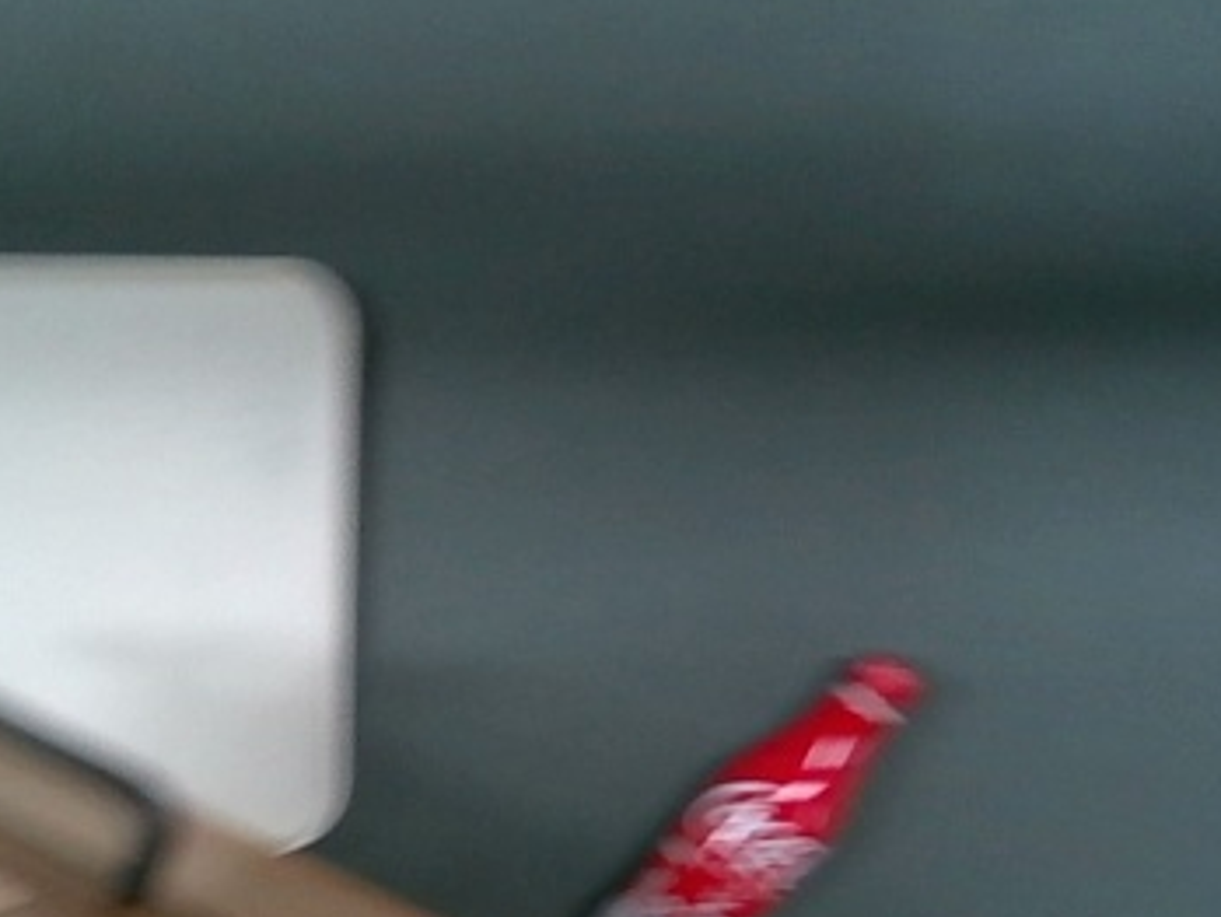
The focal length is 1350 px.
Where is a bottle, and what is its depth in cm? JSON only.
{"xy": [767, 820], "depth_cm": 56.1}
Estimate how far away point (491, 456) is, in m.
0.605
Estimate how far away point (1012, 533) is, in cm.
58.4
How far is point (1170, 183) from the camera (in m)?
0.568
